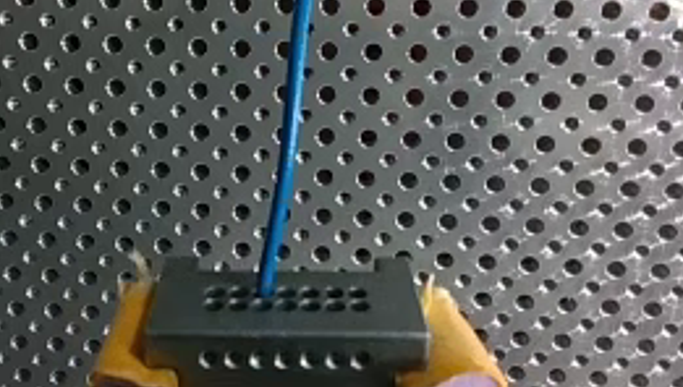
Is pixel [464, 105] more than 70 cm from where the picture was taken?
No
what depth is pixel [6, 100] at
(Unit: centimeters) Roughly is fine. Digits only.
37
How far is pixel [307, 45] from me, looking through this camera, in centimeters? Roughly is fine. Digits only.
36
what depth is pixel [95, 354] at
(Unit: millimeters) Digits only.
409
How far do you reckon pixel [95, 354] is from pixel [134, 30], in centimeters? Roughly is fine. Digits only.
17
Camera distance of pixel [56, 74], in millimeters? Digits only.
363
